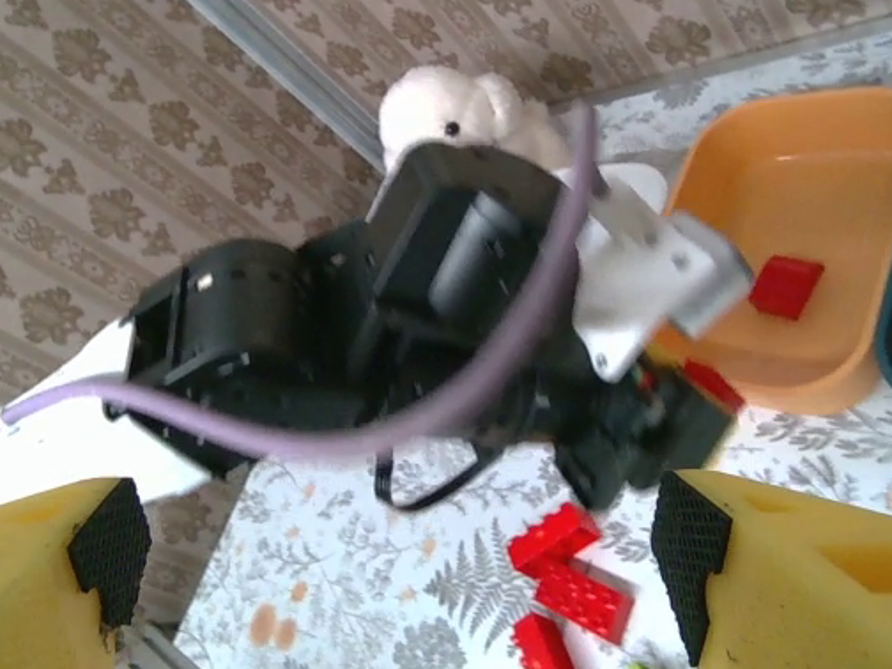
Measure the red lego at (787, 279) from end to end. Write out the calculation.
Real size ≈ 4.6 cm
Opposite edges: (770, 314), (798, 259)
Size in pixels = √((798 − 770)² + (314 − 259)²) = 62 px
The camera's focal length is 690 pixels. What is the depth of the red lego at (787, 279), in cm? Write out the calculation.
Distance = focal length × real size / size in pixels = 690 × 4.6 / 62 = 51.2 cm
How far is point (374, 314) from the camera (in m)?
0.247
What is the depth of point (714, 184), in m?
0.574
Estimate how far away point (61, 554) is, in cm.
7.1
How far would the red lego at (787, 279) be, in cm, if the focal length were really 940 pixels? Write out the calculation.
Distance = focal length × real size / size in pixels = 940 × 4.6 / 62 = 69.7 cm
